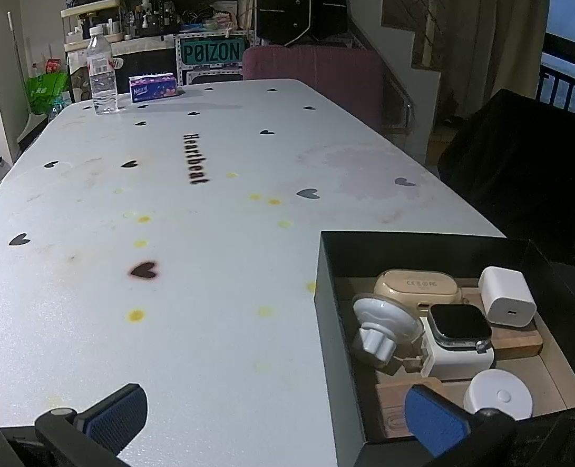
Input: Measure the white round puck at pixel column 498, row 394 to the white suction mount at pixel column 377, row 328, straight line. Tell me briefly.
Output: Best guess: 99 mm.
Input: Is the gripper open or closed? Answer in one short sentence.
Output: The gripper is open.
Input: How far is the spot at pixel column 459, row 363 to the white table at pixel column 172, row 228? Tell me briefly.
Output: Straight line: 316 mm.
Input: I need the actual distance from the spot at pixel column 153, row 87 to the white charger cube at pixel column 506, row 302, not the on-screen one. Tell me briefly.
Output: roughly 926 mm
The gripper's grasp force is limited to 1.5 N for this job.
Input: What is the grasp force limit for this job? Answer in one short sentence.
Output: The grasp force limit is 1.5 N.
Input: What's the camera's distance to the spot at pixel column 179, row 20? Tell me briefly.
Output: Looks like 1829 mm.
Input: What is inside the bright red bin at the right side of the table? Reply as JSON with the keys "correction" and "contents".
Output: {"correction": "The bin is black or dark grey, not bright red", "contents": "several small white, beige and brown objects"}
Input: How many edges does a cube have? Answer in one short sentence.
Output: A cube has 12 edges.
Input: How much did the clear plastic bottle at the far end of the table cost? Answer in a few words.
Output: Can't tell from the photo.
